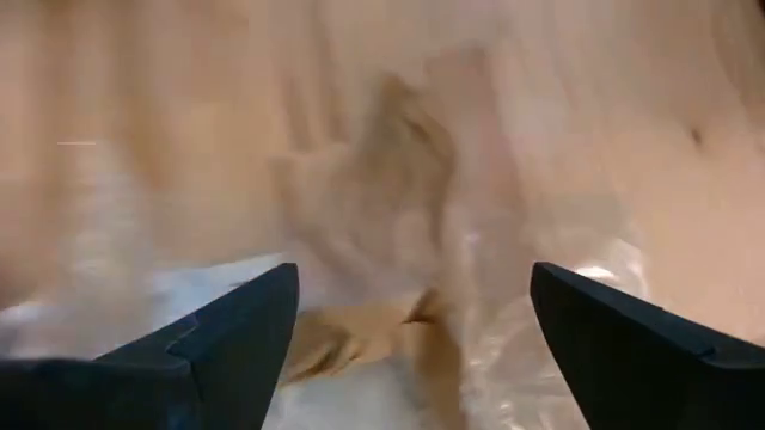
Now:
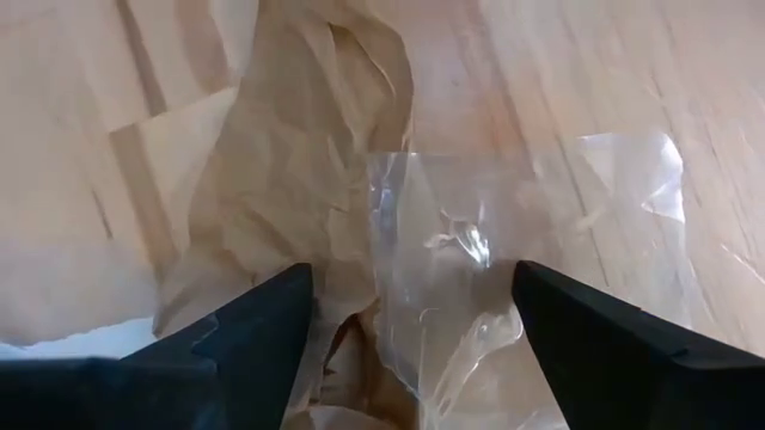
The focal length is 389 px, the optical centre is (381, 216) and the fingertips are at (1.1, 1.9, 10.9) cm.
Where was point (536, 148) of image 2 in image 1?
[530, 202]
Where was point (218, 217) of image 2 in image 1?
[322, 223]
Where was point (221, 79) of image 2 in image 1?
[339, 136]
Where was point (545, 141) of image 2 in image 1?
[536, 198]
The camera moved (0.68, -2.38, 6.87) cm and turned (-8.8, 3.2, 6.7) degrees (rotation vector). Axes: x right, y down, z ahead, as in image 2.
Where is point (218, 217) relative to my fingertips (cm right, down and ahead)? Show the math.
In image 1: (322, 223)
Lens distortion: small
With the camera's turn undone = (322, 223) rotated by (8.8, -3.2, -6.7) degrees = (297, 171)
Parallax in x = 297 − 218 = 79 px
Pixels from centre = 297 − 381 = -84 px
Depth = (focal length × move right − pixels from centre × move ahead) / parallax = (389 × 0.68 − (-84) × 6.87) / 79 = (264.52 − (-577.08)) / 79 = 841.6 / 79 = 10.7 cm
Right of the camera = (x − centre x) × depth / focal length = (218 − 381) × 10.7 / 389 = -4.5 cm
Down from the camera = (y − centre y) × depth / focal length = (217 − 216) × 10.7 / 389 = 0.0 cm
Offset = (right, down, depth) − fingertips = (-4.5, 0.0, 10.7) − (1.1, 1.9, 10.9) = (-5.6, -1.9, -0.2) cm
Between the fingers? no
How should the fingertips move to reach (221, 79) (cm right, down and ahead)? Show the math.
In image 1: (339, 136)
Lens distortion: small
With the camera's turn undone = (339, 136) rotated by (8.8, -3.2, -6.7) degrees = (301, 77)
Parallax in x = 301 − 221 = 80 px
Pixels from centre = 301 − 381 = -80 px
Depth = (focal length × move right − pixels from centre × move ahead) / parallax = (389 × 0.68 − (-80) × 6.87) / 80 = (264.52 − (-549.6)) / 80 = 814.12 / 80 = 10.2 cm
Right of the camera = (x − centre x) × depth / focal length = (221 − 381) × 10.2 / 389 = -4.2 cm
Down from the camera = (y − centre y) × depth / focal length = (79 − 216) × 10.2 / 389 = -3.6 cm
Offset = (right, down, depth) − fingertips = (-4.2, -3.6, 10.2) − (1.1, 1.9, 10.9) = (-5.3, -5.5, -0.7) cm
Between the fingers? no
